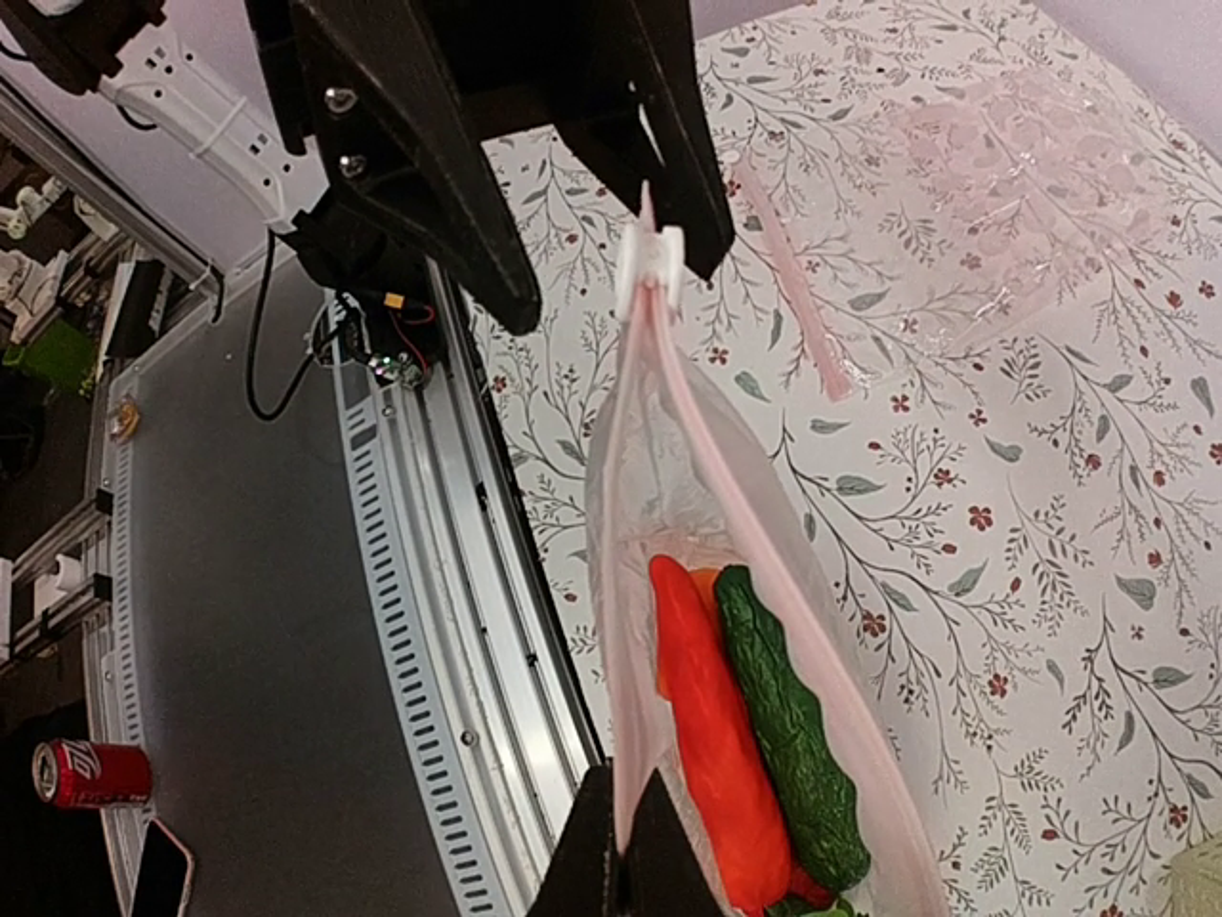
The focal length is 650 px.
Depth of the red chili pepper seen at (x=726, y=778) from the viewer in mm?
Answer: 258 mm
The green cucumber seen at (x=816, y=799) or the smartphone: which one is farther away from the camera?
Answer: the smartphone
